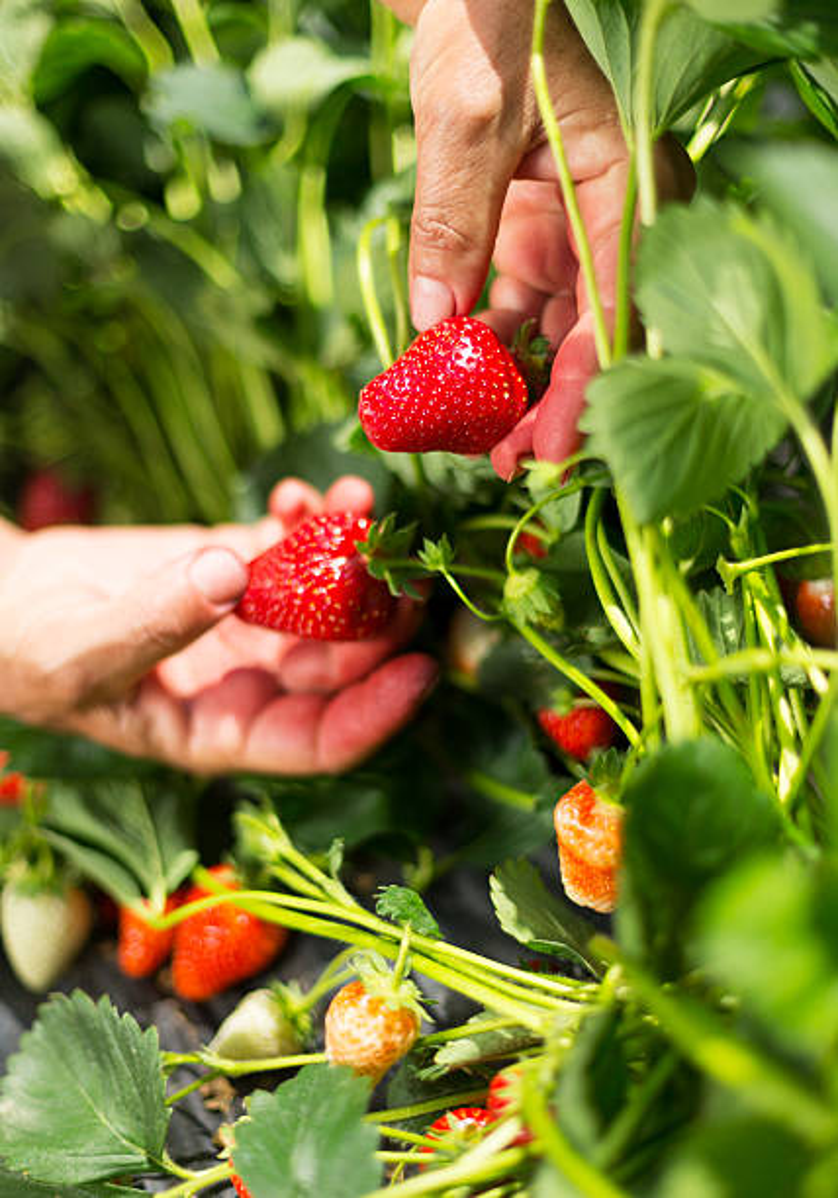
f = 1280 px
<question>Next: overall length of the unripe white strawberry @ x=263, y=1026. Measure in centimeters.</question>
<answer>3.0 cm</answer>
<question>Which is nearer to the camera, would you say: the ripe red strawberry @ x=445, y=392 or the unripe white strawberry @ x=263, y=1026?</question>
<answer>The ripe red strawberry</answer>
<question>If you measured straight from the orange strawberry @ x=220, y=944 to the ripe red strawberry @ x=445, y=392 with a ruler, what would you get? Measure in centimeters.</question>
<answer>20.0 cm</answer>
